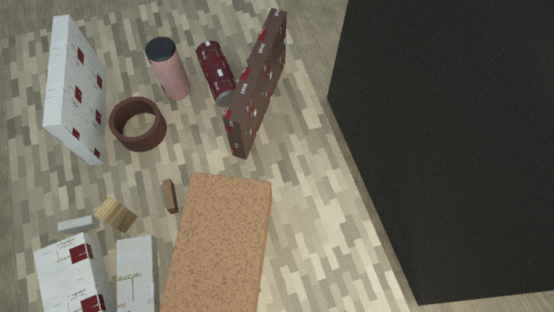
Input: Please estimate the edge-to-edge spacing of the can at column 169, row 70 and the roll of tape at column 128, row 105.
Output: 3.6 cm
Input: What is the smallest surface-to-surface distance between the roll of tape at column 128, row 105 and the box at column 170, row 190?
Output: 8.2 cm
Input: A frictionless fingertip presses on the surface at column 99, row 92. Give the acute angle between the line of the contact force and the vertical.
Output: 90 degrees
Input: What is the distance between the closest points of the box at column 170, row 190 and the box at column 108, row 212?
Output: 5.8 cm
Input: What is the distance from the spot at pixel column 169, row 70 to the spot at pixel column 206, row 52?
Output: 10.6 cm
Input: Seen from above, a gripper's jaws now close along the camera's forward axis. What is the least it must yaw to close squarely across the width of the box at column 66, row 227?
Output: 13 degrees
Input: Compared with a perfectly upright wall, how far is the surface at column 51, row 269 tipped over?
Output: 90 degrees
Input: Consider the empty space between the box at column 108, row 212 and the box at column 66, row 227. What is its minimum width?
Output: 3.5 cm
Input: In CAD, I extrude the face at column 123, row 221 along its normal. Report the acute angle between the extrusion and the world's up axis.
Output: 90 degrees
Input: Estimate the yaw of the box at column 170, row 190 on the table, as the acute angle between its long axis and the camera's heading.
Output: 15 degrees
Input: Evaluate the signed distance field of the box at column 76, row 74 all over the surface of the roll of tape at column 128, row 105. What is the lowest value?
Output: 2.6 cm
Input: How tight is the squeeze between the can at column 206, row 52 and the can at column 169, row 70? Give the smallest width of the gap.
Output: 3.3 cm
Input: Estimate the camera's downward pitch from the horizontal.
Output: 67 degrees
